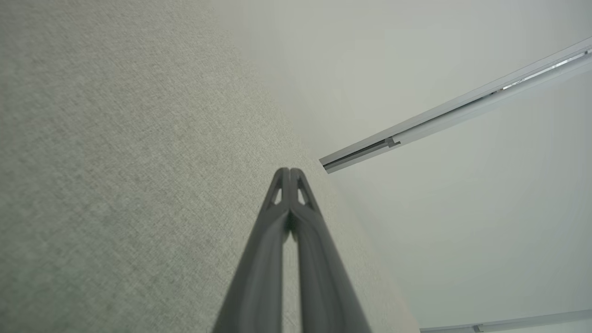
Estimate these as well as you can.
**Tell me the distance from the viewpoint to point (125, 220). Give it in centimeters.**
Somewhere near 12.9 cm.

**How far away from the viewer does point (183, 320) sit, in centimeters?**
Around 13.3 cm.

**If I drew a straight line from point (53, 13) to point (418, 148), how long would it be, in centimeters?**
Around 79.1 cm.

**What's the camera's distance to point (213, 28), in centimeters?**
It's 31.7 cm away.

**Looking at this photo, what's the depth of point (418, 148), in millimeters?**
Approximately 708 mm.

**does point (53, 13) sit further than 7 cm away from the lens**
Yes

